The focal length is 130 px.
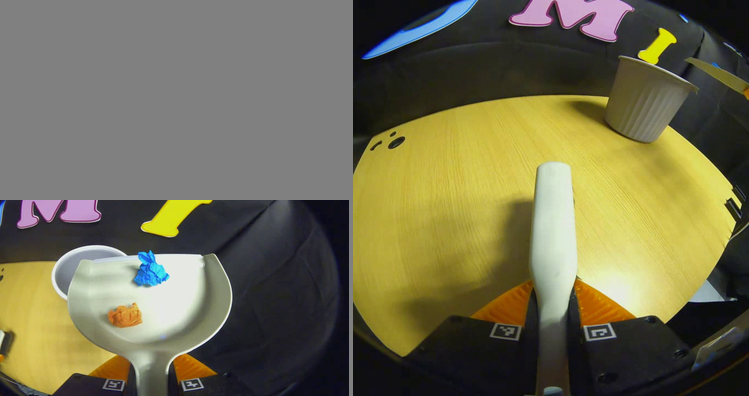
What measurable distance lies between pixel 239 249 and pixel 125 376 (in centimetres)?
63.5

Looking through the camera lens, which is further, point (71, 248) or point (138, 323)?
point (71, 248)

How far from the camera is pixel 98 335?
12.1 centimetres

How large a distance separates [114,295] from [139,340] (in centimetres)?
7.9

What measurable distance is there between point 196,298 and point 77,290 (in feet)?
0.556

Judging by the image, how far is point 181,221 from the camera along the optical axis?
0.373 m

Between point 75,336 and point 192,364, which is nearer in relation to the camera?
point 192,364

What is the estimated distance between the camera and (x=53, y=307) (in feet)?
0.936

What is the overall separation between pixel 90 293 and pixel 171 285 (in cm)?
12.1

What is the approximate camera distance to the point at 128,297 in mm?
165

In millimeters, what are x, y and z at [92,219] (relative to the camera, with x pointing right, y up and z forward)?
(-258, 303, 271)

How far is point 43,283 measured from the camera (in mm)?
294

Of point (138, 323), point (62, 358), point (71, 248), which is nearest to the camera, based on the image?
point (138, 323)

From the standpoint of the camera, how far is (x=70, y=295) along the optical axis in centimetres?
11.7

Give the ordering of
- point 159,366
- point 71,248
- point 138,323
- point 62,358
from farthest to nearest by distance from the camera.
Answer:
1. point 71,248
2. point 62,358
3. point 138,323
4. point 159,366

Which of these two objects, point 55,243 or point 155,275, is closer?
point 155,275

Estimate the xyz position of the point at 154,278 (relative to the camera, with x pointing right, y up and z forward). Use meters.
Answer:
(-0.026, 0.030, 0.167)

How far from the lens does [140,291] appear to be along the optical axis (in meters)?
0.171

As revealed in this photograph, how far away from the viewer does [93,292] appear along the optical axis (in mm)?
155

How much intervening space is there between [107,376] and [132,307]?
0.340 ft

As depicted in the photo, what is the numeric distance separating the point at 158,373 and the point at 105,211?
47.5 centimetres

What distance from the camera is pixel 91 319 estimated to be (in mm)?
136

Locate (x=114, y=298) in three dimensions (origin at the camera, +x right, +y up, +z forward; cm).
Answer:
(-8.3, 0.0, 16.1)
